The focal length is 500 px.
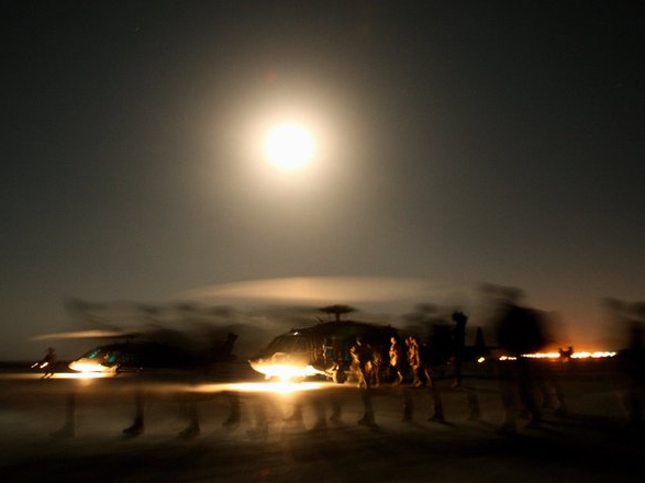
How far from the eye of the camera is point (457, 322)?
781 inches

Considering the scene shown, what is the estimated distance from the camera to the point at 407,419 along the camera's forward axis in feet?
31.0

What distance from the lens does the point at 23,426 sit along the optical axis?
8717mm

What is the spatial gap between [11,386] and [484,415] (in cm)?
1576

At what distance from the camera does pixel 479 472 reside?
542 centimetres

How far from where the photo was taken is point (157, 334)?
9448 millimetres

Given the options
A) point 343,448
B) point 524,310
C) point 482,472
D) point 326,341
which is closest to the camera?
point 482,472

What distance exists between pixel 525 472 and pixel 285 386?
39.5ft

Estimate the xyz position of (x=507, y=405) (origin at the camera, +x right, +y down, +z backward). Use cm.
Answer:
(300, 267, -806)

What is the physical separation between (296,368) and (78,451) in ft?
42.5

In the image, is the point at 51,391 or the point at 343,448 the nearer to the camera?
the point at 343,448

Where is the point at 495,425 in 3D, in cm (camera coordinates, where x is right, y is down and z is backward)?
(304, 325, -876)

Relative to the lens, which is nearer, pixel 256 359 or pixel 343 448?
pixel 343 448

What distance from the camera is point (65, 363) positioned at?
2104 inches

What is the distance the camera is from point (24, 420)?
9.35m

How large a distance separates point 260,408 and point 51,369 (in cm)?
1624

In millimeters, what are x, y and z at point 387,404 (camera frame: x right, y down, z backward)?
(1592, 4023, -12209)

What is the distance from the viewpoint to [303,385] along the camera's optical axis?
17.3 meters

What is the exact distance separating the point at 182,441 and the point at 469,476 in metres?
4.19

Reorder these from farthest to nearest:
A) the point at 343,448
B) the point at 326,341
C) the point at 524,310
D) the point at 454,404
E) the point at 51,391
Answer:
the point at 326,341, the point at 51,391, the point at 454,404, the point at 524,310, the point at 343,448

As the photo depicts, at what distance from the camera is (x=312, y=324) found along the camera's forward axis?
2178 cm

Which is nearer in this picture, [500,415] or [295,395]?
[500,415]

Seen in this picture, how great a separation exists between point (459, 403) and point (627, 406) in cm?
354
